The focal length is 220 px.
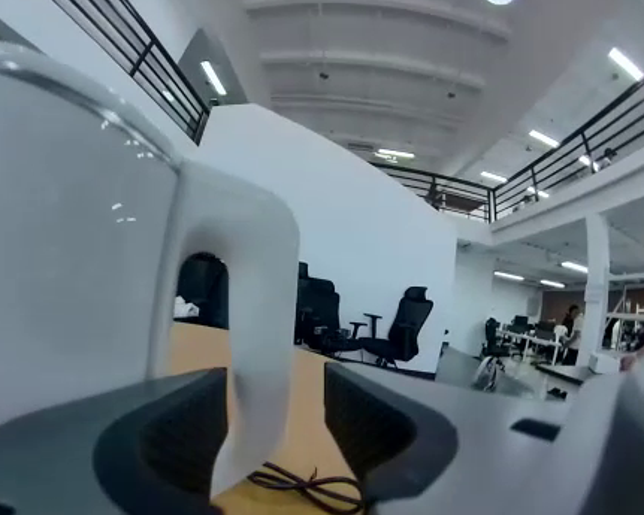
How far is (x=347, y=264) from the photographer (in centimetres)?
299.6

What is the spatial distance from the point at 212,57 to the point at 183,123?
2040 mm

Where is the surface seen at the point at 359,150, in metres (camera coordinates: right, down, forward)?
(1.407, -3.780, 7.646)

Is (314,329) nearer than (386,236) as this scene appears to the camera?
Yes

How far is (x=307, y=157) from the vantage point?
10.310ft

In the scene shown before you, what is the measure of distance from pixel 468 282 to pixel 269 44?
778.0 cm

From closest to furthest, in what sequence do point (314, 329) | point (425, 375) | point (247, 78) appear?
point (314, 329) → point (425, 375) → point (247, 78)

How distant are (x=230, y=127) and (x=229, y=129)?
36 millimetres

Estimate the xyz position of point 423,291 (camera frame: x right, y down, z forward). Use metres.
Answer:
(1.202, 0.400, 2.625)

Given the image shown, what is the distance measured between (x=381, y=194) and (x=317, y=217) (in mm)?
960

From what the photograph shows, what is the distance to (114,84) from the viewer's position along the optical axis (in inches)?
53.80

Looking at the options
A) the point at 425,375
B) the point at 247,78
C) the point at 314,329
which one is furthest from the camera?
the point at 247,78

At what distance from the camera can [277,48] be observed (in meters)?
4.236

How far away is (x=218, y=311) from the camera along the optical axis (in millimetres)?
2105

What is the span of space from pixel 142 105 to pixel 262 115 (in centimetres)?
185.3

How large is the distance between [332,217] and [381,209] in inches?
27.24

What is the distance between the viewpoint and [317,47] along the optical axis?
4.197m

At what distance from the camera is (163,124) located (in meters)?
2.254

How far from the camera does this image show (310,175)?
122.56 inches

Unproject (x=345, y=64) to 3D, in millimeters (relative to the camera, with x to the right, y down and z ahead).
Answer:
(787, -4740, 4653)

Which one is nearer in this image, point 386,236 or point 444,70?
point 386,236

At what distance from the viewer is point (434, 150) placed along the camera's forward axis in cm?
721.7

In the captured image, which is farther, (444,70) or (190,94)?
(444,70)
